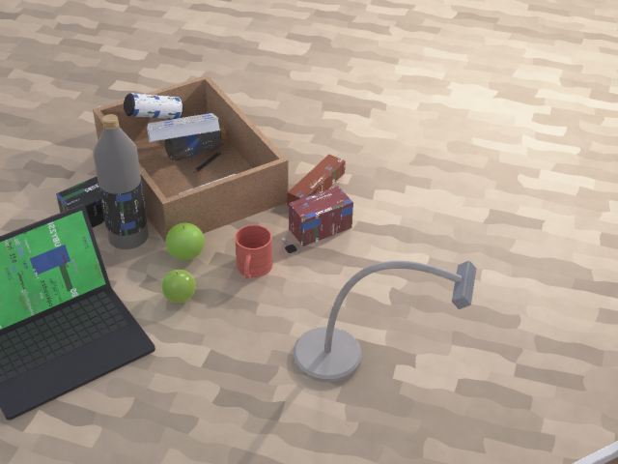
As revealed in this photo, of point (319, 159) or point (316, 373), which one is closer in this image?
point (316, 373)

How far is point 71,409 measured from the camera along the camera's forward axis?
5.605 ft

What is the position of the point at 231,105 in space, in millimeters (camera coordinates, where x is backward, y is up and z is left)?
(-2229, 299, 184)

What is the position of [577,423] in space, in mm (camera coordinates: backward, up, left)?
(-1698, -346, -486)

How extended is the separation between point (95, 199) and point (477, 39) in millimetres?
1256

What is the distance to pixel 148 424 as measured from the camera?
5.528ft

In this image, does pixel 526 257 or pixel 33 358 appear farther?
pixel 526 257

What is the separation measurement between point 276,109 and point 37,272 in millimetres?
841

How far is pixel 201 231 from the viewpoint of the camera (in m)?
1.99

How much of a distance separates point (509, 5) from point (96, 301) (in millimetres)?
1643

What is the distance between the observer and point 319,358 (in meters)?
1.78

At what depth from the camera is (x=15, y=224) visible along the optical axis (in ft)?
6.83

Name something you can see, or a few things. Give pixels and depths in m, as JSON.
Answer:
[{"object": "box", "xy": [318, 179], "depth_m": 2.155}, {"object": "mug", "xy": [250, 257], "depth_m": 1.914}]

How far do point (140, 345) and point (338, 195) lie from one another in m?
0.55

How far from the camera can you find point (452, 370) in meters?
1.79

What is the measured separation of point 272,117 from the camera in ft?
7.89

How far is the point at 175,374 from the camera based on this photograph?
177.2cm
